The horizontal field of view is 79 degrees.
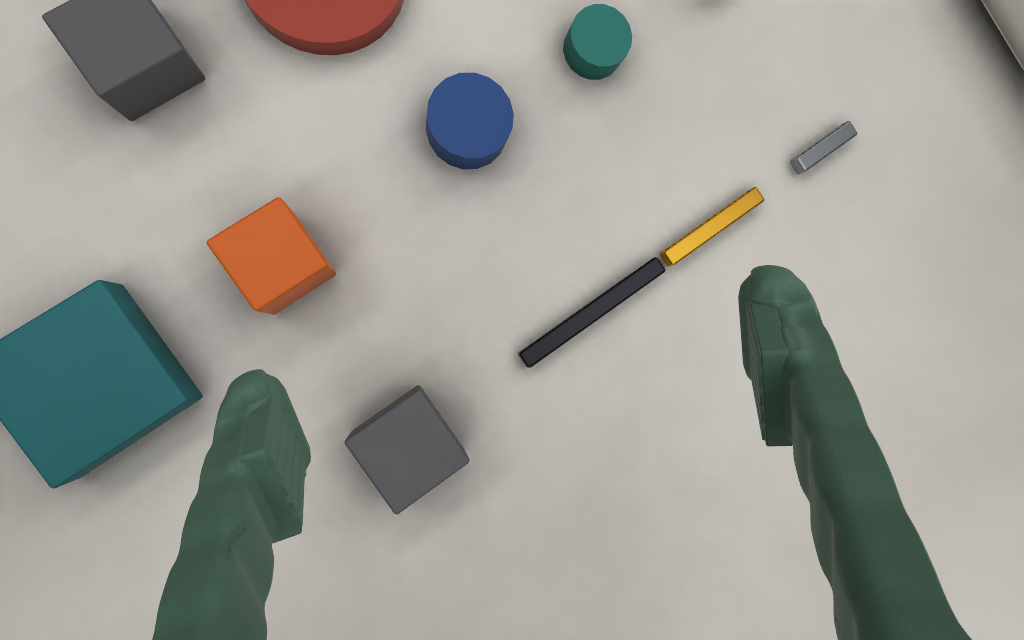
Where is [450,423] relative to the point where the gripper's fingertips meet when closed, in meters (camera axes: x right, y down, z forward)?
(-0.038, 0.050, 0.208)

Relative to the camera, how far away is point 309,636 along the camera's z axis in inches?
14.44

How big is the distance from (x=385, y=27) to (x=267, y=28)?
69mm

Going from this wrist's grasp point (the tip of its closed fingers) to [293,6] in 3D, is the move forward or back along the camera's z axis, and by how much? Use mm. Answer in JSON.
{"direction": "forward", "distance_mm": 187}

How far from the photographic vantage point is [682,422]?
1.340 ft

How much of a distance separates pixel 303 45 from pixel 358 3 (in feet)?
0.135

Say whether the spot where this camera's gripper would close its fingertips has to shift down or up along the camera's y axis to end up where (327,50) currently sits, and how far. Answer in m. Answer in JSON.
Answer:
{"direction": "up", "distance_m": 0.176}

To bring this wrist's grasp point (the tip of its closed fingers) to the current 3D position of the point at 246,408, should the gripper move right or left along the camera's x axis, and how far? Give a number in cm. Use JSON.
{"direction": "left", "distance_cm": 6.8}

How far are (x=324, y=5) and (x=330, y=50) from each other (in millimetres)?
24

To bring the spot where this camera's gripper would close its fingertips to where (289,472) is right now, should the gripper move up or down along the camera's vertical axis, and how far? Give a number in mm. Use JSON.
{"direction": "down", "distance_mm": 24}

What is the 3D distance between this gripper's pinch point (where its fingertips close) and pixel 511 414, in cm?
21.9

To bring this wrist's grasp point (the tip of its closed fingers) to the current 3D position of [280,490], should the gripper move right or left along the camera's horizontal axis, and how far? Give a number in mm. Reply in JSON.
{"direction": "left", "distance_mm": 54}

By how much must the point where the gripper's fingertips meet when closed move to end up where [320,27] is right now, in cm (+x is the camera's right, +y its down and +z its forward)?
(-11.3, -18.5, 18.9)

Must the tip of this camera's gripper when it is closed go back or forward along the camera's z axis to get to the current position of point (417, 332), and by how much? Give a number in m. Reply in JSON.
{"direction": "forward", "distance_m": 0.207}

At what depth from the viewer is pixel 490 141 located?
0.371m

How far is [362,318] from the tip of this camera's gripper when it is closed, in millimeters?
222

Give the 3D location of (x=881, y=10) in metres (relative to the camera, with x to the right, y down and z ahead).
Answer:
(0.263, -0.221, 0.444)

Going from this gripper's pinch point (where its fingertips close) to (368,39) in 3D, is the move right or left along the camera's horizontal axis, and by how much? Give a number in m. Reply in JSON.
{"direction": "left", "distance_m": 0.088}

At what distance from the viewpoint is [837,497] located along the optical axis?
0.095 m

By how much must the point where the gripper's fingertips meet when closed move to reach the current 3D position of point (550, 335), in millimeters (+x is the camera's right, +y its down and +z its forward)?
(23, -4, 210)
